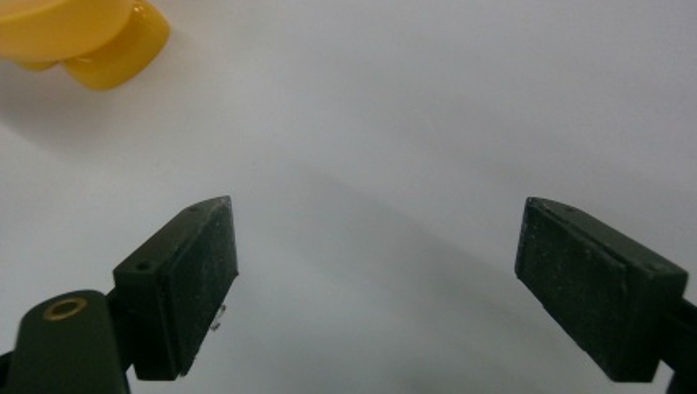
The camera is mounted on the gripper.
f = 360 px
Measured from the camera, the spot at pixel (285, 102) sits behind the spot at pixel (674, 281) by 3.8 in.
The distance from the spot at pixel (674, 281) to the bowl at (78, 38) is 7.2 in.
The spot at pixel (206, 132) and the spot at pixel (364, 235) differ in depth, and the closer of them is the spot at pixel (364, 235).
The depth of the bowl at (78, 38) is 5.1 in.
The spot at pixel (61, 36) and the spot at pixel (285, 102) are 3.2 in apart.
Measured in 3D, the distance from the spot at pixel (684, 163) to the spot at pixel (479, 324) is 3.8 in.
